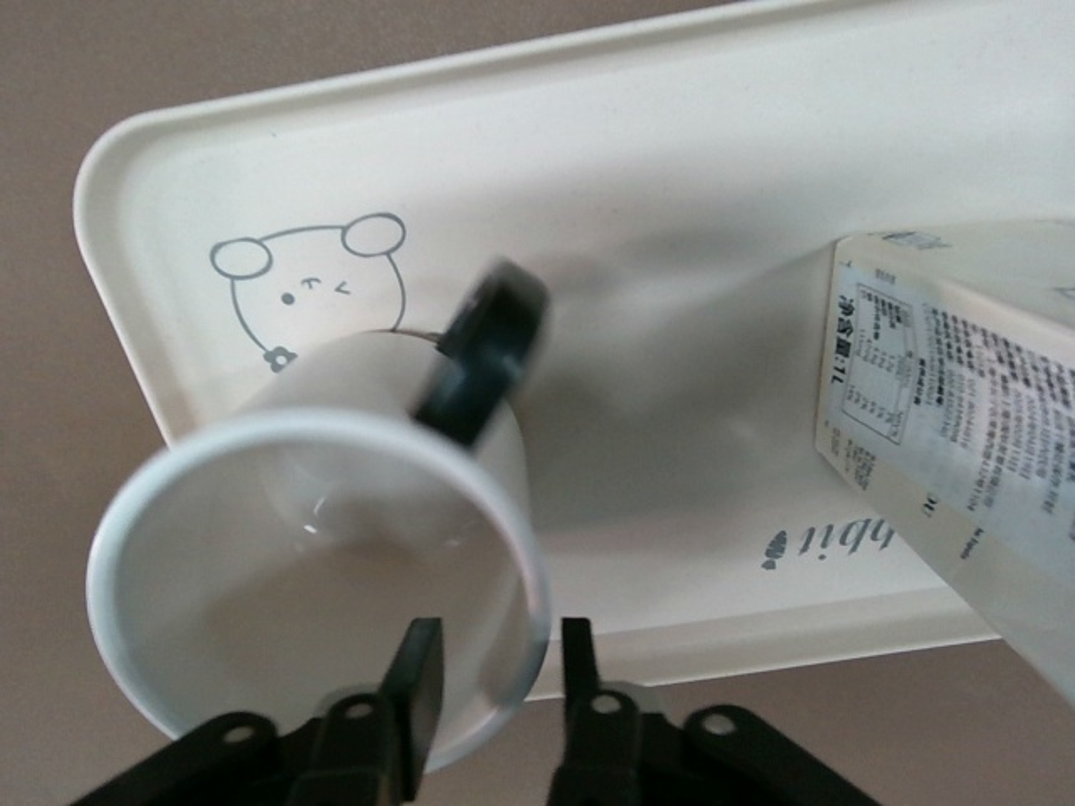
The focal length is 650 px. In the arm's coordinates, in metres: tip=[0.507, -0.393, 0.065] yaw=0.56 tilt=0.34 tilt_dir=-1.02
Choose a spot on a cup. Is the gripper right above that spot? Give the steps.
Cup: at (266, 558)
Spot straight below the gripper: (502, 656)
Offset right in the picture: about -0.071 m
Offset up in the picture: about 0.008 m
Picture right, in the arm's axes = (cos(yaw), sin(yaw)) = (cos(0.56), sin(0.56)) = (0.847, 0.531)
Picture up, in the arm's axes = (-sin(yaw), cos(yaw)) = (-0.531, 0.847)
Move = offset right * picture right + offset up * picture up = -0.071 * (0.847, 0.531) + 0.008 * (-0.531, 0.847) = (-0.064, -0.031) m
New position = tip + move = (0.507, -0.393) + (-0.064, -0.031) = (0.443, -0.424) m
Distance to move = sqrt((-0.064)^2 + (-0.031)^2) = 0.071 m
Lined up (within 0.02 m)? 0.071 >= 0.02, so no
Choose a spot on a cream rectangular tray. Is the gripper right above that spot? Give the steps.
Cream rectangular tray: at (674, 167)
Spot straight below the gripper: (502, 656)
Offset right in the picture: about 0.051 m
Offset up in the picture: about 0.111 m
Picture right, in the arm's axes = (cos(yaw), sin(yaw)) = (cos(0.56), sin(0.56)) = (0.847, 0.531)
Picture up, in the arm's axes = (-sin(yaw), cos(yaw)) = (-0.531, 0.847)
Move = offset right * picture right + offset up * picture up = 0.051 * (0.847, 0.531) + 0.111 * (-0.531, 0.847) = (-0.016, 0.121) m
New position = tip + move = (0.507, -0.393) + (-0.016, 0.121) = (0.491, -0.272) m
Distance to move = sqrt((-0.016)^2 + 0.121^2) = 0.122 m
Lined up (within 0.02 m)? 0.122 >= 0.02, so no
